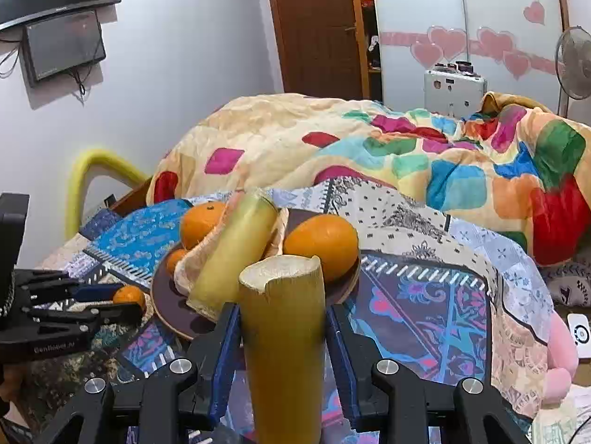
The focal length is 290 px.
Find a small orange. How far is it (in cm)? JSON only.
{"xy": [329, 237], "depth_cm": 21.9}
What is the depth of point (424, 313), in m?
0.206
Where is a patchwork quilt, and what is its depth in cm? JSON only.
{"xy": [279, 144], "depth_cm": 62.2}
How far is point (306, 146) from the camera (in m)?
0.606
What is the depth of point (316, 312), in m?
0.108
